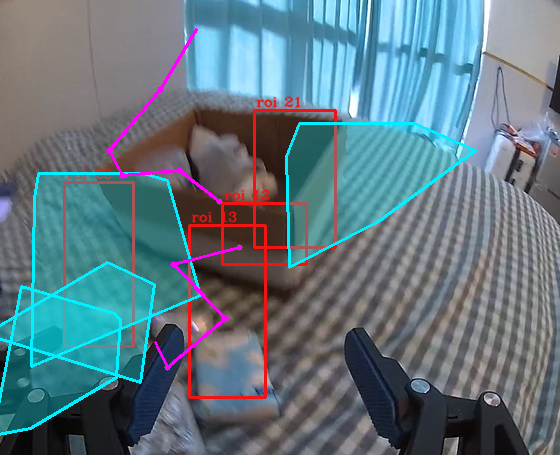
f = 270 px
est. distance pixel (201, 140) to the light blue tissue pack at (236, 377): 0.29 m
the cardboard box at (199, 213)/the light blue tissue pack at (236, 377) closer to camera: the light blue tissue pack
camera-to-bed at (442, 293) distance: 0.23 m
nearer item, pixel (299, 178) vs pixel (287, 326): pixel (287, 326)
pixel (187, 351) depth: 0.20 m
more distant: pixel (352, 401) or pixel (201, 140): pixel (201, 140)
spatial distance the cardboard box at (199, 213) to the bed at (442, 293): 0.24 m
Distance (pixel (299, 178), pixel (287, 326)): 0.21 m
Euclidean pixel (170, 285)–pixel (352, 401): 0.20 m
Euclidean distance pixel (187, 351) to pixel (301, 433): 0.11 m
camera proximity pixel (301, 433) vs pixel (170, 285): pixel (301, 433)
